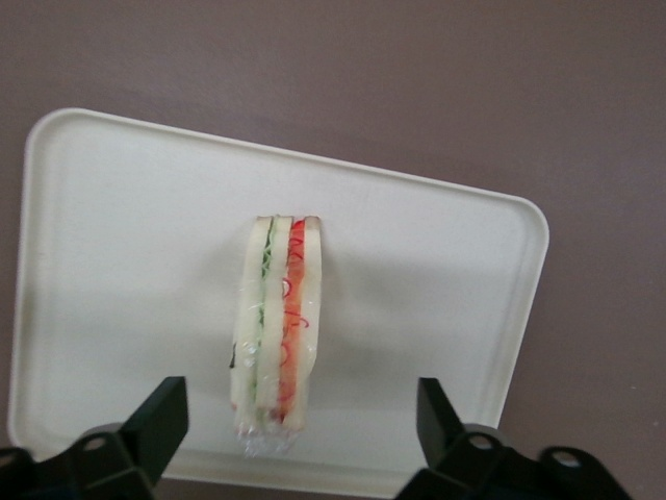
how far away is the spot at pixel (x=239, y=345) from the camera in this shot
In inches, please.
9.2 inches
Is it the spot at pixel (x=119, y=136) or the spot at pixel (x=451, y=291) that's farther from the camera?
The spot at pixel (x=451, y=291)
Find the depth of the spot at pixel (x=63, y=429). In inches, please.
12.3 inches
What's the depth to the spot at pixel (x=141, y=261) in inches?
11.7 inches
Tell me how far into the scene the spot at pixel (x=188, y=170) sits, measured from the camera. In inches, please.
11.4 inches
The spot at pixel (x=105, y=424) — depth in inches?
12.2 inches
